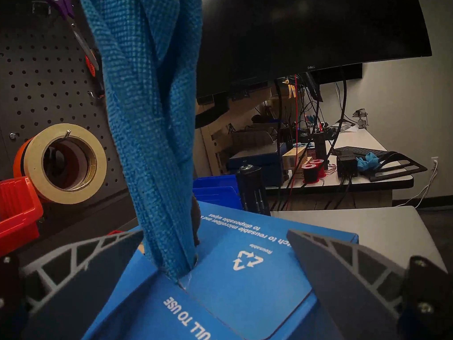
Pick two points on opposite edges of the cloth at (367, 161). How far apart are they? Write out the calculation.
Physical size ≈ 8.0 cm
Opposite edges: (357, 167), (377, 157)
Size in pixels = √((377 - 357)² + (167 - 157)²) = 22 px
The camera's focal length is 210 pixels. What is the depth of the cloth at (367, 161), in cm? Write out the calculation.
Depth = focal length · physical size / size in pixels = 210 · 8.0 / 22 = 76.4 cm
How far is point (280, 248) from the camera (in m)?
0.126
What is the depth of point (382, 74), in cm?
167.1
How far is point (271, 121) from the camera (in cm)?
156.4
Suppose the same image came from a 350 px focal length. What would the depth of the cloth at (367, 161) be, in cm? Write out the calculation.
Depth = focal length · physical size / size in pixels = 350 · 8.0 / 22 = 127.3 cm
